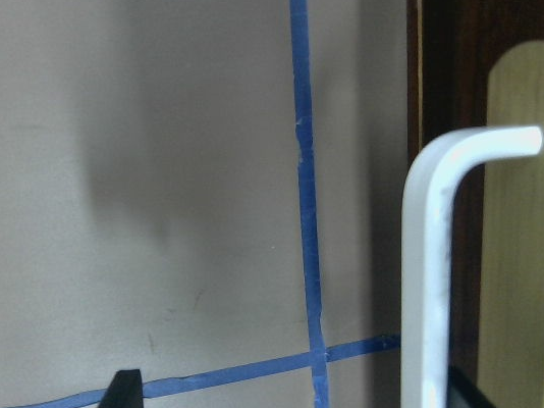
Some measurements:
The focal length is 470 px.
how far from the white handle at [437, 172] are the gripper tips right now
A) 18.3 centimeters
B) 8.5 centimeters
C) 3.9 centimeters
B
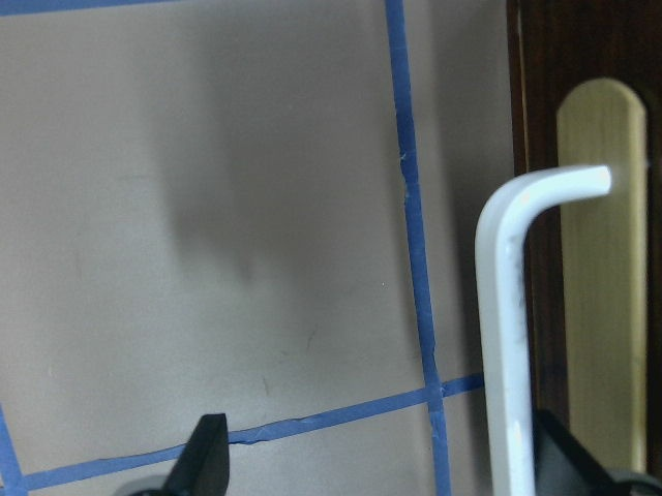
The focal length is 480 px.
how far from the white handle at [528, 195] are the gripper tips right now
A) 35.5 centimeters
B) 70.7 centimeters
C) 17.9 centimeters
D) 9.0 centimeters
D
